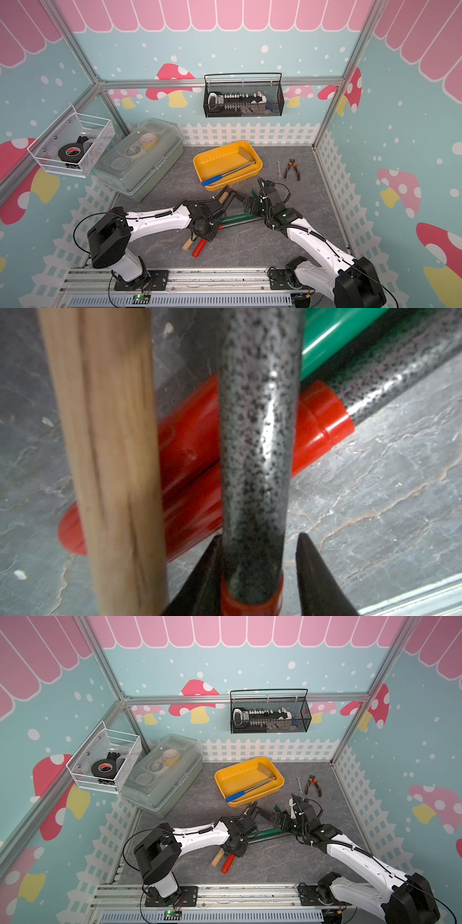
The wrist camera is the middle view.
Current distance from fingertips to the wooden handle @ (105, 420) in cm?
Answer: I estimate 8.1 cm.
